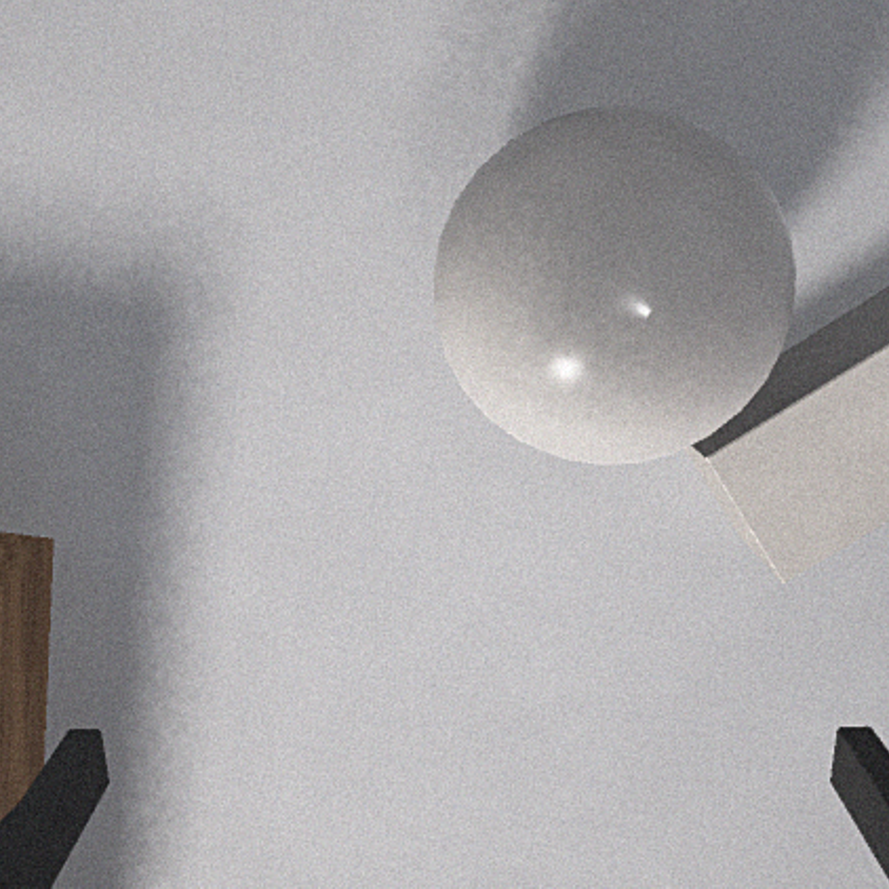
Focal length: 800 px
### Does reaching the ball mean moving the hand left or right?
right

### Give me the fingertip distance to the block. [cm]
11.1

### How much does the wrist need to advance for the fingertips to be even with the ball? [cm]
2.3

### How far forward of the tool tip is the point at (818, 215), along the tool axis? [cm]
9.2

### which way to nudge the arm for the point at (818, 215), left or right
right

### Camera frame question: should the TCP go up or down to point at the ball?
up

